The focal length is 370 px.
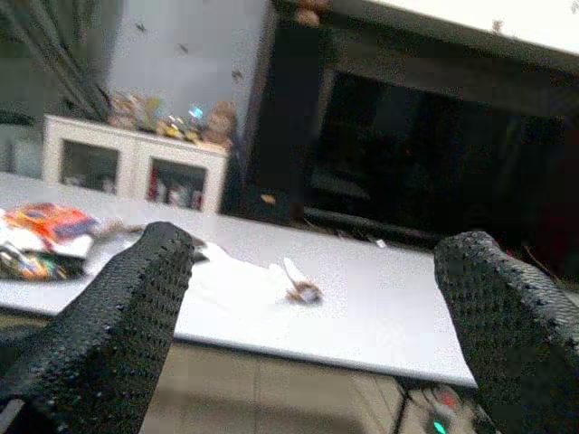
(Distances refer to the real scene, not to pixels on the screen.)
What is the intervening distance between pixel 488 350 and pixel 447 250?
27 millimetres

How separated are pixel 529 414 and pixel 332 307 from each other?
60.2 cm

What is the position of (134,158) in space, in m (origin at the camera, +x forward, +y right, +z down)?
(1.487, -0.631, -0.208)

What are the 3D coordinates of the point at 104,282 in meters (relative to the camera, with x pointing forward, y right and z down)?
(0.069, -0.035, 0.014)

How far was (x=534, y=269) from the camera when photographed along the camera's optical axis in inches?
2.96

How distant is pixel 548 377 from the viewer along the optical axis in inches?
2.46

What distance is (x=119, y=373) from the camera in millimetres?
62

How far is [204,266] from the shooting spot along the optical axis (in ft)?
2.138

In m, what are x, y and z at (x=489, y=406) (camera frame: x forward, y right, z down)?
(0.075, 0.041, 0.040)

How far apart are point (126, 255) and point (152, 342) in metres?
0.019

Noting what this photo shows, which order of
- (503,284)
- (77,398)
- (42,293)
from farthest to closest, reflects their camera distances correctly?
(42,293) → (503,284) → (77,398)

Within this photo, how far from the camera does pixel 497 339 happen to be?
7.6 centimetres

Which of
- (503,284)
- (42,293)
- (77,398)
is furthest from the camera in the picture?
(42,293)

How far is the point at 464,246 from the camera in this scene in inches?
3.60

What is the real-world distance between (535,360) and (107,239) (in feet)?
2.601

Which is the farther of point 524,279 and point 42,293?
point 42,293

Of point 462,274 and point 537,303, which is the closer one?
point 537,303

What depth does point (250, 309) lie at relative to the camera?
22.04 inches

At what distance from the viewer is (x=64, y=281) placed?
0.545m

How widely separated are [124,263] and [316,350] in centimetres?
47.0

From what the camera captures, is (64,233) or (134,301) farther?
(64,233)

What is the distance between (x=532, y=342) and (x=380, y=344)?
531mm

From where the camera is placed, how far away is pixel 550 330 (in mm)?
63
